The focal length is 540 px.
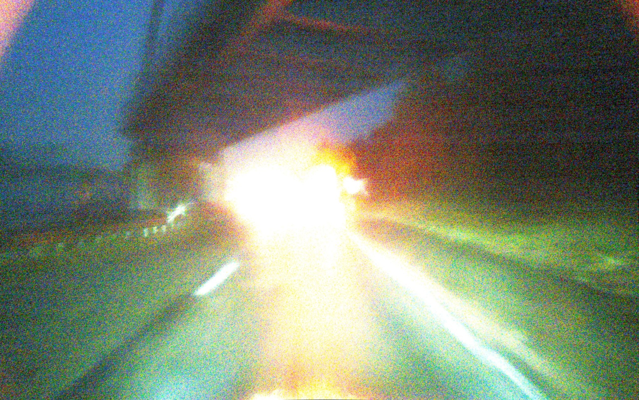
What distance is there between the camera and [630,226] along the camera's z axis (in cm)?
1182

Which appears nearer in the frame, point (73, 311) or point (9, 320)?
point (9, 320)

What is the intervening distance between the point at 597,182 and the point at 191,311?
1475 cm

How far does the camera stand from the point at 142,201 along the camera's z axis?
124ft

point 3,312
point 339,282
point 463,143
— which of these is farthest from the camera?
point 463,143

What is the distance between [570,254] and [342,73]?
42.6ft

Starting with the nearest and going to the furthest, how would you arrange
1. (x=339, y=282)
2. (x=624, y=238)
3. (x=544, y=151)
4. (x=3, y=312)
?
(x=3, y=312), (x=339, y=282), (x=624, y=238), (x=544, y=151)

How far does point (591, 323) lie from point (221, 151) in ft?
130

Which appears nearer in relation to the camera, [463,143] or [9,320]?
[9,320]

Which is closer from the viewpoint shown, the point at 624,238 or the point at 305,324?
the point at 305,324

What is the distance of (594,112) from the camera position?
813 inches

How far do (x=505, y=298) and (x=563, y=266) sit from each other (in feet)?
12.4

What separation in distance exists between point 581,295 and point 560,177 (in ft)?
48.2

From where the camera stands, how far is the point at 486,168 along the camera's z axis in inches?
1113

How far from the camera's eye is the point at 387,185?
55272 mm

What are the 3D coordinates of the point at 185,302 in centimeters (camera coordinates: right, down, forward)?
(-199, 144, 766)

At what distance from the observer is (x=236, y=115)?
31.0 m

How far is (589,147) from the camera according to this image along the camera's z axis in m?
20.8

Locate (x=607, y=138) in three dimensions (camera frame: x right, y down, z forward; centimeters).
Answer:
(1083, -213, 2060)

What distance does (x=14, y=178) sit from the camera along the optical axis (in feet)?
168

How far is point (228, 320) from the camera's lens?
653cm

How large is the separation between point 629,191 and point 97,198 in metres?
71.2

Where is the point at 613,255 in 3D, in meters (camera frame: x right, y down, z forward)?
(5.53, 1.07, 10.29)
